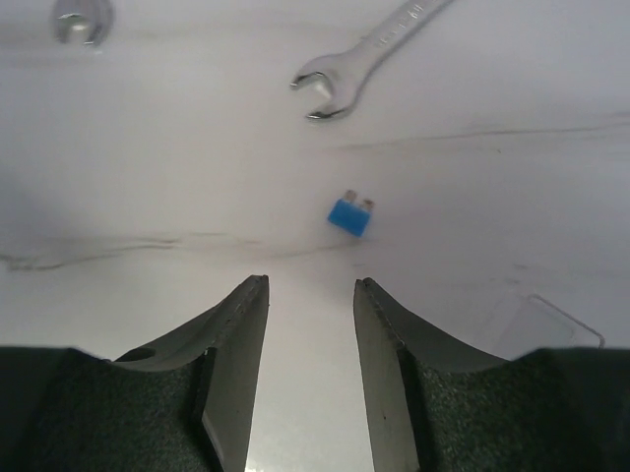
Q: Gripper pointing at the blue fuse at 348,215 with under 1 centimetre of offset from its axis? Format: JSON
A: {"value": false}
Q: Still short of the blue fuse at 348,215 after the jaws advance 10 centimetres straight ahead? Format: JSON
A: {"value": false}
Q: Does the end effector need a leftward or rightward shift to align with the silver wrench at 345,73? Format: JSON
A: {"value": "right"}
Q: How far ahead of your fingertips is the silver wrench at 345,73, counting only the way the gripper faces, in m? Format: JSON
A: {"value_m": 0.109}
